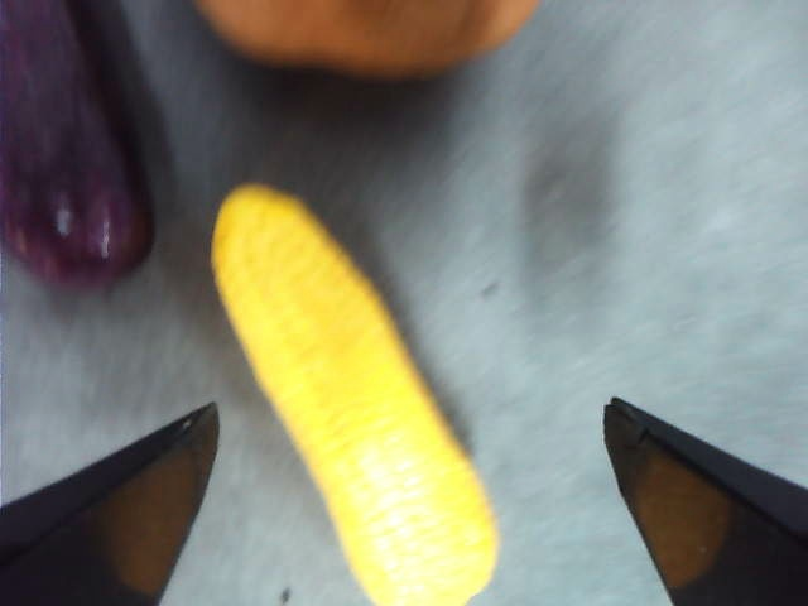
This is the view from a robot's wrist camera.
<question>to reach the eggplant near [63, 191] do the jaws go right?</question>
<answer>nope</answer>
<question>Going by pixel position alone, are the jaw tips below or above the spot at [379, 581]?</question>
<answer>above</answer>
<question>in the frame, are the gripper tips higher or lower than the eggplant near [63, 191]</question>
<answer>lower</answer>
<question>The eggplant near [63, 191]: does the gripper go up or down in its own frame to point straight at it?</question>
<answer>up</answer>
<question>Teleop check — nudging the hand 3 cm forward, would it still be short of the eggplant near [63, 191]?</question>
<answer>nope</answer>
